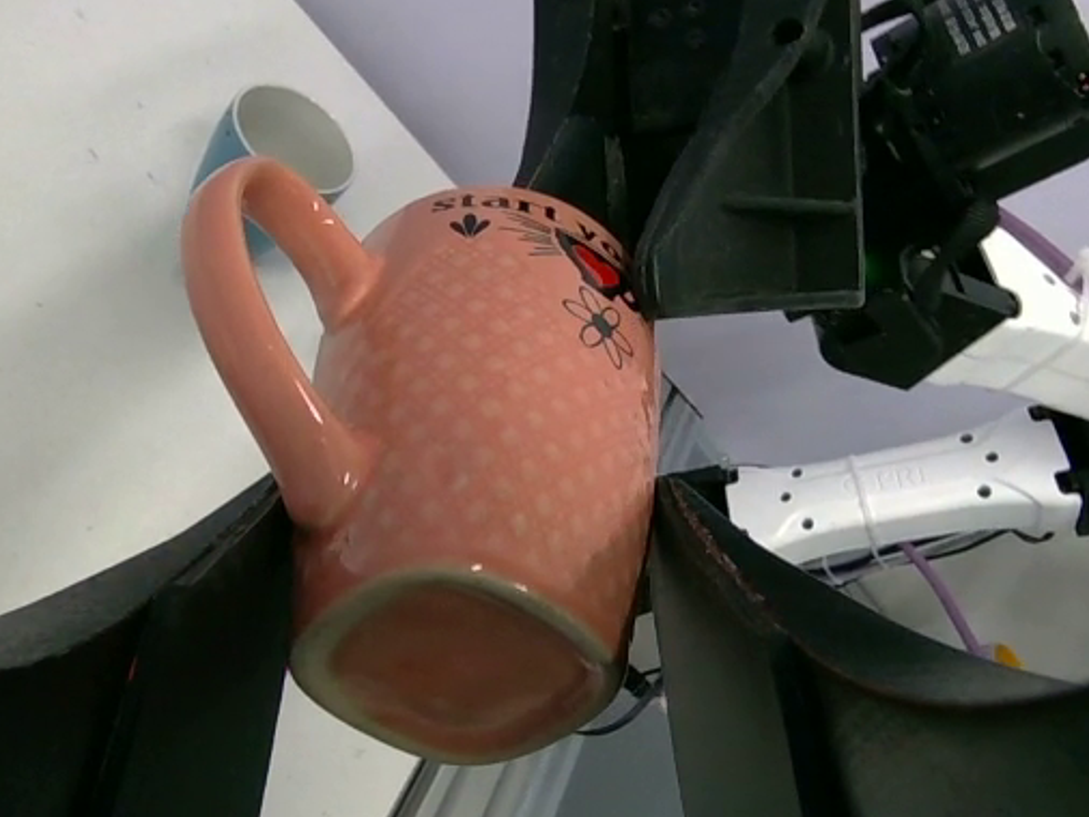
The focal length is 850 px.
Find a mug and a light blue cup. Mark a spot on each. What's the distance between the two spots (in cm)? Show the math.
Mug: pixel (461, 461), depth ≈ 11.6 cm
Light blue cup: pixel (280, 123), depth ≈ 52.8 cm
Offset across the image ≈ 22.7 cm
Depth offset = 52.8 − 11.6 = 41.2 cm
Straight-line distance = √(offset across the image² + depth offset²) = √(22.7² + 41.2²) = 47.0 cm
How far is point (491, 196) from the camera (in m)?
0.16
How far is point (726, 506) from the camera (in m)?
0.54
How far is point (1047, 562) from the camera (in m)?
0.83
